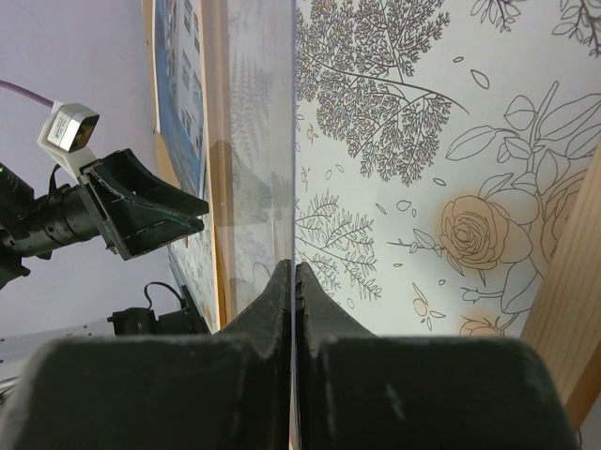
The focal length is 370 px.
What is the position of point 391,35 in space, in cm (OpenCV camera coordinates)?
(3.7, -7.7, 14.6)

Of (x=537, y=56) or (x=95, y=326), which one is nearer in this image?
(x=537, y=56)

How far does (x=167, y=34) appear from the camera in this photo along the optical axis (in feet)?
1.673

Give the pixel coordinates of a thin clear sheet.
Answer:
(249, 141)

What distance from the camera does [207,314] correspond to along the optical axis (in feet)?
2.024

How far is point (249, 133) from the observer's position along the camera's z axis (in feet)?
0.981

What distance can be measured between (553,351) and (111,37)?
0.898 meters

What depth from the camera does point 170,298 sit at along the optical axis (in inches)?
33.36

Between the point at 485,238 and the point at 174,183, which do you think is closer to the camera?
the point at 485,238

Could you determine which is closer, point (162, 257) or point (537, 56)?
point (537, 56)

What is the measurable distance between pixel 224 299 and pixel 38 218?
21.2 centimetres

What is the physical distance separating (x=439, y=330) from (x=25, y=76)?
879 mm

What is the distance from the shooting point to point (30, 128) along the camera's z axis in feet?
2.434

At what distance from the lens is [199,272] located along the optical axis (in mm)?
615

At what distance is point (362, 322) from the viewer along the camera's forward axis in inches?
7.83

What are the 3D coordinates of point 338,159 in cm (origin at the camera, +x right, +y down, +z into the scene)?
(2.1, -3.5, 19.4)

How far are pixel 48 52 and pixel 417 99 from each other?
83.6 centimetres

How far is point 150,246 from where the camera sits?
38.8 cm
